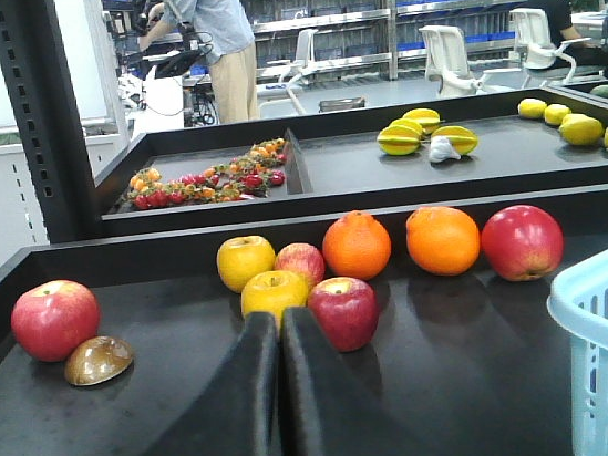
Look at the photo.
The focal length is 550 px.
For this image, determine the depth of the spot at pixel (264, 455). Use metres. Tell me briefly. The z-distance from the camera to the spot at pixel (264, 455) is 0.067 metres.
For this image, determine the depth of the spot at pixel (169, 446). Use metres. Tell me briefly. The z-distance from the camera to the spot at pixel (169, 446) is 0.069 metres.
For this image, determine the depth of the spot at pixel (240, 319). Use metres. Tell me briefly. The z-distance from the camera to the spot at pixel (240, 319) is 0.704 metres.
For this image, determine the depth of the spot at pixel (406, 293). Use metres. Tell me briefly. The z-distance from the camera to the spot at pixel (406, 293) is 0.735 metres.
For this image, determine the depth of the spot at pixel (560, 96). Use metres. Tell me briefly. The z-distance from the camera to the spot at pixel (560, 96) is 1.477 metres.
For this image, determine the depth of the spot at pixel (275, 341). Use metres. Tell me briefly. The z-distance from the camera to the spot at pixel (275, 341) is 0.100 metres.
